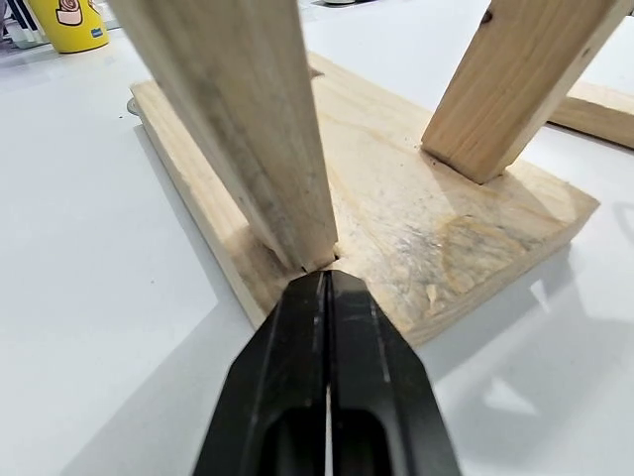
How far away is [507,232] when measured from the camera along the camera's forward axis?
111 mm

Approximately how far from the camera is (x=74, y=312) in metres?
0.115

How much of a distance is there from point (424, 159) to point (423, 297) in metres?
0.080

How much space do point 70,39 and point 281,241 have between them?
495 millimetres

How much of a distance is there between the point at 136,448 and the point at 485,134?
0.547 feet

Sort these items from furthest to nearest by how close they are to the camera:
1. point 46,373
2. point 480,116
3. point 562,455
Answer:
point 480,116, point 46,373, point 562,455

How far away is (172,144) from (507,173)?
0.162m

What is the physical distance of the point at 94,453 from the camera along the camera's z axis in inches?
3.33

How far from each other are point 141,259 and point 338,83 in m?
0.166

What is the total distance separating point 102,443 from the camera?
86 mm

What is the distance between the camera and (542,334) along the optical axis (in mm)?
104

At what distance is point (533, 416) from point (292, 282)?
0.080 m

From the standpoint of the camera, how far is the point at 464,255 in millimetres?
103

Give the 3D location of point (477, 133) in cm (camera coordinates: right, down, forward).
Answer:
(6.6, -5.4, 12.8)

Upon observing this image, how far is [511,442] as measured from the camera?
0.270 feet

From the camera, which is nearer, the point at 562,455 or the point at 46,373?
the point at 562,455

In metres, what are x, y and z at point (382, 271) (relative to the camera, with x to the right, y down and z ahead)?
(0.020, 0.004, 0.100)

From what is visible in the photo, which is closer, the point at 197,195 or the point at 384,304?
the point at 384,304

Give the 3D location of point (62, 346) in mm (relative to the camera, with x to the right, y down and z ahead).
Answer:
(-93, 31, 107)

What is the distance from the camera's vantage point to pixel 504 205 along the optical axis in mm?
119

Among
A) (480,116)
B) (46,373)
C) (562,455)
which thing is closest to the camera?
(562,455)

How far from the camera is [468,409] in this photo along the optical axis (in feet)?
0.292
